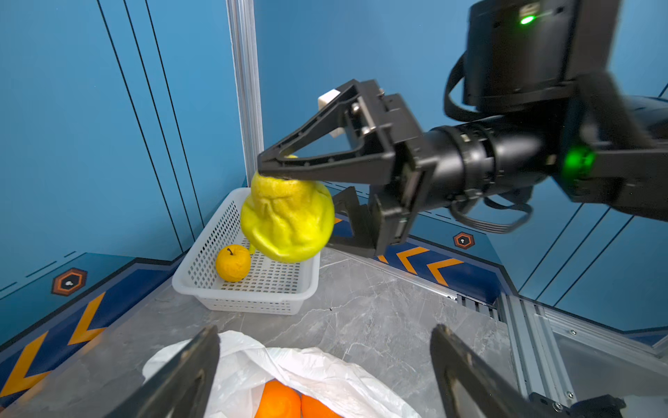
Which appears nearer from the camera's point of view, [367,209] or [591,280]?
[367,209]

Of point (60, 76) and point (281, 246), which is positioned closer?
point (281, 246)

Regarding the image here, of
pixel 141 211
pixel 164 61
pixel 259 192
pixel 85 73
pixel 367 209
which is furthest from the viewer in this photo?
pixel 141 211

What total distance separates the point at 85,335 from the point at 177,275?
0.21 m

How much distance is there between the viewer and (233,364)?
267 millimetres

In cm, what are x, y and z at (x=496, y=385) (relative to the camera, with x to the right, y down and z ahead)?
(4.8, 4.8, 6.6)

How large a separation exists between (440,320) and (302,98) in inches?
22.83

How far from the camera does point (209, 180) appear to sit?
61.4 cm

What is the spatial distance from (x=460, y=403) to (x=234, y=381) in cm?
28.4

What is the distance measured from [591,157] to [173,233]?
0.67m

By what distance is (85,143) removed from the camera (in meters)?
0.37

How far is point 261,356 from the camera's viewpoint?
26.9cm

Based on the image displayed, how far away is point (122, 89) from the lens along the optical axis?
1.297 ft

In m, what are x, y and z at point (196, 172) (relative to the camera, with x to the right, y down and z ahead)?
(-0.316, -0.073, 0.570)

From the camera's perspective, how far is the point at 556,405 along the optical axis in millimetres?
394

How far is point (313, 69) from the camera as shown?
0.54 metres

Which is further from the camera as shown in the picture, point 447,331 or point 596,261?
point 596,261

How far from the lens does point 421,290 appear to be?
570 mm

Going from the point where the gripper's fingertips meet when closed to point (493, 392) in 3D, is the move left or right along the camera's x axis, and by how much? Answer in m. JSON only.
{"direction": "right", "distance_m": 0.047}

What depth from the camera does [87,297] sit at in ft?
1.40

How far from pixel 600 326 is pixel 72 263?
105.0 cm

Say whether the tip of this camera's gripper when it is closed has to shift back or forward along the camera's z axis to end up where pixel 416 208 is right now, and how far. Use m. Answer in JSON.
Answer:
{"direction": "forward", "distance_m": 0.064}

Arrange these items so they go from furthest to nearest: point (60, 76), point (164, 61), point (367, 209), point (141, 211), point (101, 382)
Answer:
point (141, 211)
point (164, 61)
point (101, 382)
point (60, 76)
point (367, 209)

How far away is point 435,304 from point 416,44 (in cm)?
51.5

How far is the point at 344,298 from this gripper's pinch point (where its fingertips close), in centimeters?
47.1

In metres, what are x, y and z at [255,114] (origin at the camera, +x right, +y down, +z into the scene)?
(-0.194, -0.234, 0.647)

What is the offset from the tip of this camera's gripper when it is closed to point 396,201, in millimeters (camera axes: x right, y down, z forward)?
(50, -53, 70)
